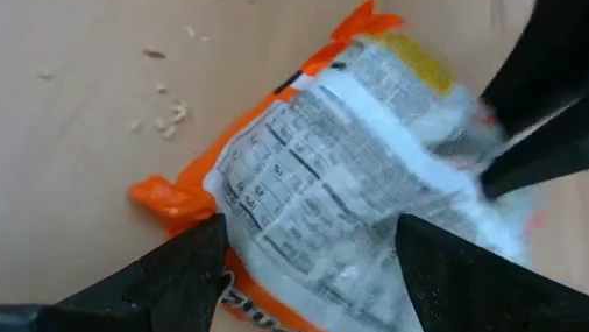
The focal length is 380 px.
From where this photo was taken, how far away is point column 58, row 211?
1) 18 cm 2) 9 cm
2
i need the depth for point column 374, row 235
1) 29 cm 2) 18 cm 3) 11 cm
3
how far away is point column 336, row 19 from the camera in this shot
1) 11 cm 2) 4 cm 3) 6 cm 4) 17 cm
4
Can you tell how far point column 176, row 89 is from the camera?
1) 12 cm 2) 4 cm 3) 7 cm
1
Of the two, point column 257, row 138 and point column 56, row 237, which one is farther back?
1) point column 56, row 237 2) point column 257, row 138
2
Compute the depth of point column 247, row 223 in camera coordinates.
1) 18 cm 2) 32 cm 3) 10 cm
3
